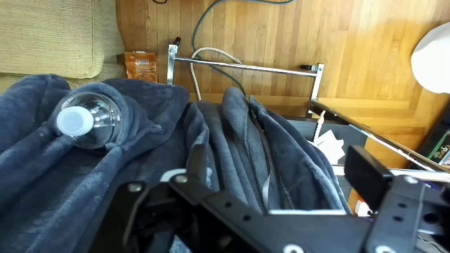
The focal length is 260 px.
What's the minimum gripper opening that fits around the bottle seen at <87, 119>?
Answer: 0.066 m
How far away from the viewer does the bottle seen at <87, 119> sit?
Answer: 0.252 m
